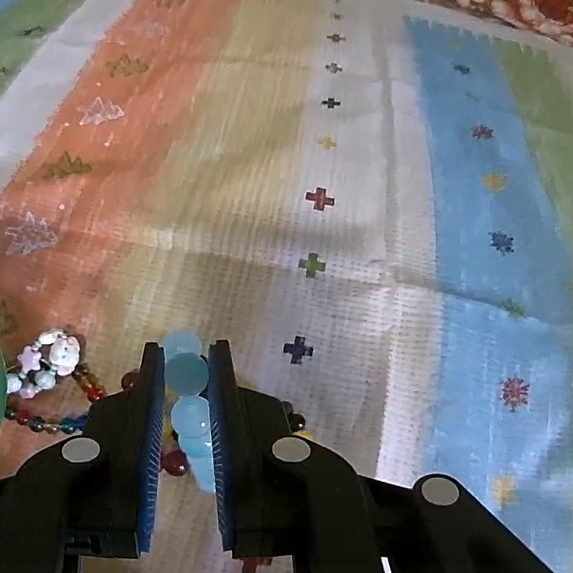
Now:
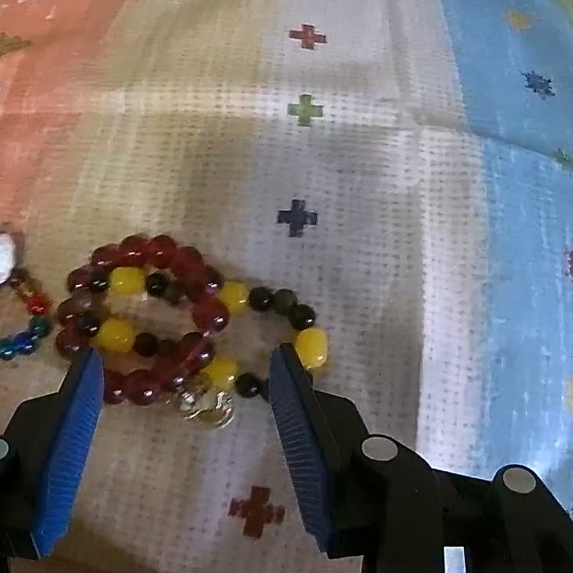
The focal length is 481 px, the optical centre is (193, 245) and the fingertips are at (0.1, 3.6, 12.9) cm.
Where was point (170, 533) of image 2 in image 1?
[187, 570]
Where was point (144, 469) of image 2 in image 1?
[172, 522]
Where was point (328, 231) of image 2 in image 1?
[320, 362]
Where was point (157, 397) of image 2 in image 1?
[187, 470]
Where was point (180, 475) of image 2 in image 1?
[198, 528]
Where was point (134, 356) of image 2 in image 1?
[172, 440]
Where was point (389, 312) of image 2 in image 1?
[359, 423]
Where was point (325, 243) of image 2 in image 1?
[317, 371]
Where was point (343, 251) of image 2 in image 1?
[330, 377]
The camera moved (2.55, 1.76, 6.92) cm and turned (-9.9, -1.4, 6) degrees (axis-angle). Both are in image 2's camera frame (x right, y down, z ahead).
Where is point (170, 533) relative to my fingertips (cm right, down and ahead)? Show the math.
Match in image 1: (187, 570)
Lens distortion: too large to triangulate
Estimated depth ≈ 15.1 cm
Right of the camera ≈ -0.8 cm
Down from the camera ≈ 10.4 cm
From the fingertips = (right, down, depth) − fingertips = (-0.8, 10.4, 15.1) − (0.1, 3.6, 12.9) = (-0.9, 6.8, 2.2) cm
Is that point where the fingertips would close? no
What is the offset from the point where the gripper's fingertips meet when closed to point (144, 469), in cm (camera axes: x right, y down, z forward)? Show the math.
Match in image 1: (172, 522)
Lens distortion: too large to triangulate
Estimated depth ≈ 16.3 cm
Right of the camera ≈ -1.8 cm
Down from the camera ≈ 8.2 cm
From the fingertips = (right, down, depth) − fingertips = (-1.8, 8.2, 16.3) − (0.1, 3.6, 12.9) = (-1.9, 4.6, 3.4) cm
Is that point where the fingertips would close? no
